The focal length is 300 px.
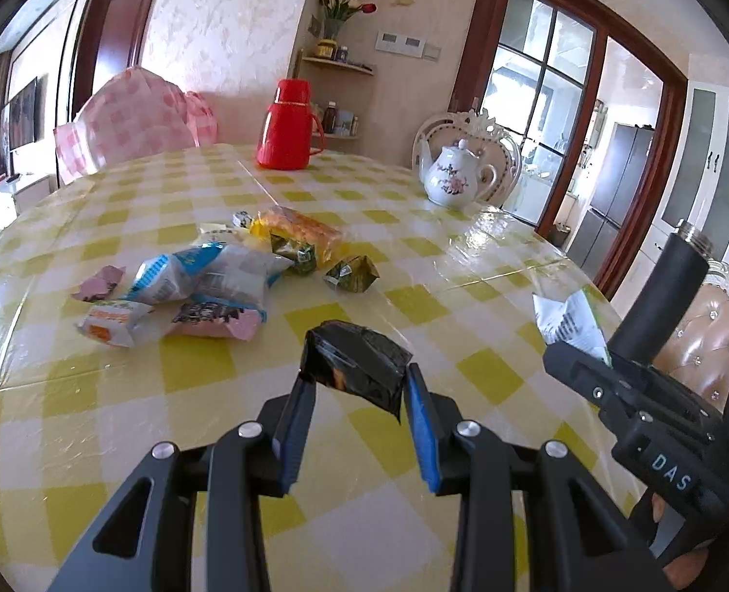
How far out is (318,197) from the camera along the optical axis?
540mm

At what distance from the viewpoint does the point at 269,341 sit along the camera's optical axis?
0.230 m

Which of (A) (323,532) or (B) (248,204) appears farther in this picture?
(B) (248,204)

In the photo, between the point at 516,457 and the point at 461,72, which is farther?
the point at 461,72

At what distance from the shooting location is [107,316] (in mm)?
163

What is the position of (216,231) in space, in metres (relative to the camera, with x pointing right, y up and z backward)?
(-0.158, 0.070, -0.288)

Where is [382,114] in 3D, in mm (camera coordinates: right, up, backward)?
(95, 928, -1333)

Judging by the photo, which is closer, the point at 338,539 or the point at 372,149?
the point at 338,539

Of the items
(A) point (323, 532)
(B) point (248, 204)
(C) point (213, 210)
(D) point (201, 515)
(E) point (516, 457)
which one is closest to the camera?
(E) point (516, 457)

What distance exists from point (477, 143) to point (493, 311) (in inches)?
48.59

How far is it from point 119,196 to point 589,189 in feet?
14.954

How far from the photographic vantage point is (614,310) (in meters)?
0.457

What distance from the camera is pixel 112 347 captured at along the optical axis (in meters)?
0.175

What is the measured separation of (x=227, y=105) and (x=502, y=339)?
1454 mm

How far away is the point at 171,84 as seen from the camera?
0.881 m

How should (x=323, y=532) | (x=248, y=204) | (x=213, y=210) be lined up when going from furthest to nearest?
(x=248, y=204) > (x=213, y=210) > (x=323, y=532)

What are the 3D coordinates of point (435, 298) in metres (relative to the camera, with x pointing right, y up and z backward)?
(0.081, -0.002, -0.336)

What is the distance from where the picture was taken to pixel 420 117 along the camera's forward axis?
4.327 ft

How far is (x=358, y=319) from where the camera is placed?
0.911 feet

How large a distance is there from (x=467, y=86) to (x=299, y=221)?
1.469m

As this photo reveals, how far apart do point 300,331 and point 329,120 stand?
1.319m

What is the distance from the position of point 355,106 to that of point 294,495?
1.579 metres

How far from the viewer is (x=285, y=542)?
113 mm
